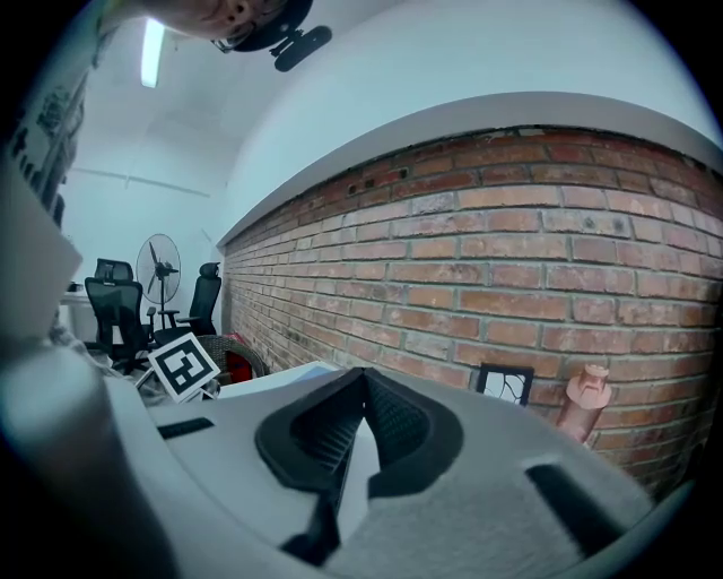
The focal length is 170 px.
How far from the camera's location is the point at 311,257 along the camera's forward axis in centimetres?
67.7

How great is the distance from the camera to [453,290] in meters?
0.355

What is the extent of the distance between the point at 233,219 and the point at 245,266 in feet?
1.350

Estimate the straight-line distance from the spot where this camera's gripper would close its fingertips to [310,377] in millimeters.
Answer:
439

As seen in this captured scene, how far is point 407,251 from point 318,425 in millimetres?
417

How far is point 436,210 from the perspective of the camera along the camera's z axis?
0.385 meters

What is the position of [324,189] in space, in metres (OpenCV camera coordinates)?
(-0.164, -0.406, 0.657)

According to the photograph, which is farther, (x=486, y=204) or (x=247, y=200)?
(x=247, y=200)

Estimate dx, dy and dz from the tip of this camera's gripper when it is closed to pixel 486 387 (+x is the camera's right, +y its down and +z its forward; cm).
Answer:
(25.5, 15.3, 16.4)

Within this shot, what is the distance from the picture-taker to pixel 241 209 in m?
1.021

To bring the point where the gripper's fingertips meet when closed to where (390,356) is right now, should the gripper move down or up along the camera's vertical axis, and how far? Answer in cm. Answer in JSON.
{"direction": "down", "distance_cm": 14.0}

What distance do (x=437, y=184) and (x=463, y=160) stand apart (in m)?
0.097

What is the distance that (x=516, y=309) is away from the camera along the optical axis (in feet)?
0.894

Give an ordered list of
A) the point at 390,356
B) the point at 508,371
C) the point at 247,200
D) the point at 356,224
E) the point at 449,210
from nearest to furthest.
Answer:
1. the point at 508,371
2. the point at 449,210
3. the point at 390,356
4. the point at 356,224
5. the point at 247,200

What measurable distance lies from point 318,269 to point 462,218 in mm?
511

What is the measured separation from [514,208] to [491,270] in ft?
0.487

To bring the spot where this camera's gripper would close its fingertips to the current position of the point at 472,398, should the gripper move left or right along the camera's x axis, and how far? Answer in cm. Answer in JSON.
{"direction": "right", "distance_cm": 5.9}

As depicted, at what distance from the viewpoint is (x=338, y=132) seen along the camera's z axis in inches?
16.48

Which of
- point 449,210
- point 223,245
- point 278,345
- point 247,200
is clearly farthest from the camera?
point 223,245

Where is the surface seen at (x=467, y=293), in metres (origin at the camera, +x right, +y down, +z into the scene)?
(0.225, 0.018, 0.337)

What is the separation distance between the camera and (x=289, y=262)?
0.784 meters

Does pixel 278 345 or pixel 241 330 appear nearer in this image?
pixel 278 345

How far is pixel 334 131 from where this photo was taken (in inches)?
16.91

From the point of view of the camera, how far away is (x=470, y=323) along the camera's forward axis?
1.075 feet

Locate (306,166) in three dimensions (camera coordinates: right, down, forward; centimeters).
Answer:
(-19.6, -41.0, 50.4)

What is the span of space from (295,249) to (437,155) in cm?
67.2

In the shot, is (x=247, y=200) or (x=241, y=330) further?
(x=241, y=330)
